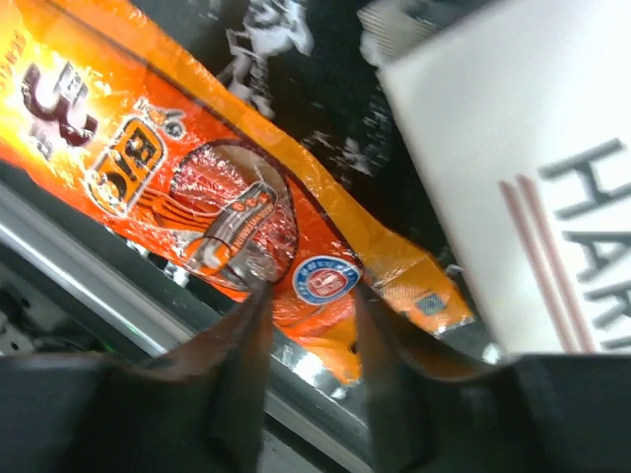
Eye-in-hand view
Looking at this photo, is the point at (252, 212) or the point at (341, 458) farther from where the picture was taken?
point at (341, 458)
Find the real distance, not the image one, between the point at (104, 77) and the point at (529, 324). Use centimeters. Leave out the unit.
13.0
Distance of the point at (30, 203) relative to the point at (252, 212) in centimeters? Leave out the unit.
14.9
